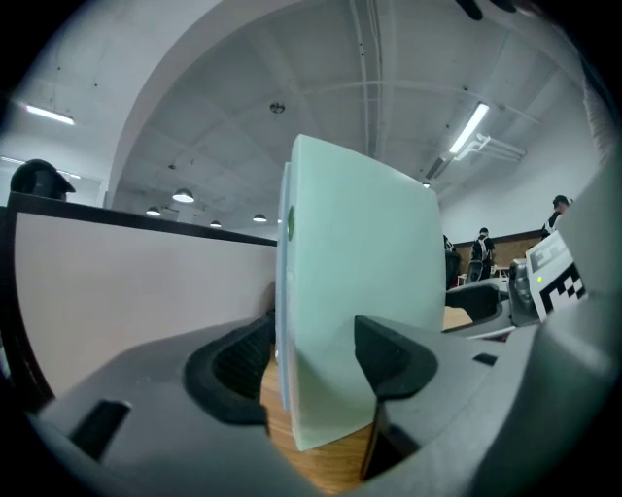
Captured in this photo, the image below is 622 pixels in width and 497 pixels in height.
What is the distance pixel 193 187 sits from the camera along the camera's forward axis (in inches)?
172.45

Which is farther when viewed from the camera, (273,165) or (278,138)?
(273,165)

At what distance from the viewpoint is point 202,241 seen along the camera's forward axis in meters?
0.184

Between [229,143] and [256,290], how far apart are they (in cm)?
407.2

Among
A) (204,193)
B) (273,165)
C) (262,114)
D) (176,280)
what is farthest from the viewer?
(204,193)

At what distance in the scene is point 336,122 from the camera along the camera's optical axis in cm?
241.1

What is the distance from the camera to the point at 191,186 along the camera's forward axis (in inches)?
168.93

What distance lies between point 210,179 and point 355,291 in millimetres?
5725

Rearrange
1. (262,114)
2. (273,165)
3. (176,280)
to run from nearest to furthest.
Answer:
(176,280), (262,114), (273,165)

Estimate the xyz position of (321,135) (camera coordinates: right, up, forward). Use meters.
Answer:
(0.210, 2.503, 2.817)

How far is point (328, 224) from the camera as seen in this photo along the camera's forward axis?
106 millimetres

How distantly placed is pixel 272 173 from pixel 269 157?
29.11 inches

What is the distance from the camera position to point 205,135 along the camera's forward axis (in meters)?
2.401

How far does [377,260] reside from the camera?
11.4 centimetres

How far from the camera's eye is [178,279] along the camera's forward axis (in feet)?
0.487

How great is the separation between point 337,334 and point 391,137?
12.373ft

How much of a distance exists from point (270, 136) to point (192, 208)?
4610 mm

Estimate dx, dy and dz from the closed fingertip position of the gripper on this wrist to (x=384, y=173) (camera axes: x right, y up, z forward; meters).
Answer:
(0.081, 0.144, 0.049)

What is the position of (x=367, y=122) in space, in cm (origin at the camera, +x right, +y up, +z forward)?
(103.1, 229.1, 212.2)

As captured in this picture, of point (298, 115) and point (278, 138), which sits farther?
point (278, 138)

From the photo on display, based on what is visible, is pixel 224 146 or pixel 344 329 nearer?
pixel 344 329

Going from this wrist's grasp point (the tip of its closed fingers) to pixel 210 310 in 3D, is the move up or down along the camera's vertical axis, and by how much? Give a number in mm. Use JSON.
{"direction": "down", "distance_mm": 46}

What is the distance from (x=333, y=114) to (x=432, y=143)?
7.368 ft

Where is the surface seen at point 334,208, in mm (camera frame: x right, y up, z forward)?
(18, 30, 111)

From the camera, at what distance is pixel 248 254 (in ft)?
0.919

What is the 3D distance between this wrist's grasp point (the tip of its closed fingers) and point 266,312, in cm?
27.6

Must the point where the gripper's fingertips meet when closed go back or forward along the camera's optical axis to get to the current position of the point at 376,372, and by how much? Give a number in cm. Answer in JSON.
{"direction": "back", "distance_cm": 4.8}
